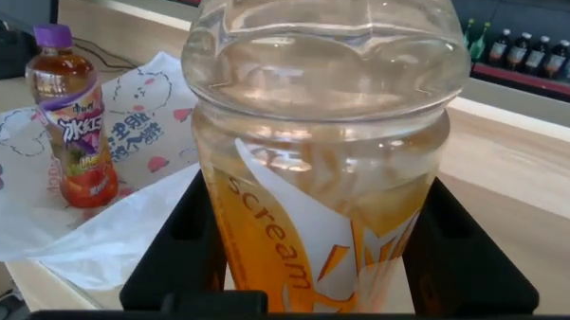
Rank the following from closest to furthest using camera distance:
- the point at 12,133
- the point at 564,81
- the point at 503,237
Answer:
the point at 12,133
the point at 503,237
the point at 564,81

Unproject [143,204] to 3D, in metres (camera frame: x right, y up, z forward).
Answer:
(-0.113, -0.035, 0.249)

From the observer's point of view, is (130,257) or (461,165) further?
(461,165)

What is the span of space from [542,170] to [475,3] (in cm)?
166.1

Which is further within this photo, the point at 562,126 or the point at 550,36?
the point at 550,36

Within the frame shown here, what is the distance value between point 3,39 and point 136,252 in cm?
90.7

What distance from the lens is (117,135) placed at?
44.6cm

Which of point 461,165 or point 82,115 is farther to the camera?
point 461,165

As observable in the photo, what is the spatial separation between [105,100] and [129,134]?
0.065m

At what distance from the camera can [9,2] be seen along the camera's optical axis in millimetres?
632

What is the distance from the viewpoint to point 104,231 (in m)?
0.245

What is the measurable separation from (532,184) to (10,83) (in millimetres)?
994

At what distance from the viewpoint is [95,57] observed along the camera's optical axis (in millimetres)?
808

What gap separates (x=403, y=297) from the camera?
0.331 meters

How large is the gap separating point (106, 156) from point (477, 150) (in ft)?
1.805

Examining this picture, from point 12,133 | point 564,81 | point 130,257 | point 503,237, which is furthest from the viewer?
point 564,81

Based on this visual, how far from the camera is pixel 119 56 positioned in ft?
2.749

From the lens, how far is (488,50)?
5.360 feet

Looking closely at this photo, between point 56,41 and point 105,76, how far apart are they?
0.492m

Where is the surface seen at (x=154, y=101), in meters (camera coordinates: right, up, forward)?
(-0.181, 0.081, 0.429)

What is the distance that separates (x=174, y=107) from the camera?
452mm

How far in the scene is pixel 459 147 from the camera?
1.709 feet

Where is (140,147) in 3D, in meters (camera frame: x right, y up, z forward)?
(-0.212, 0.019, 0.456)
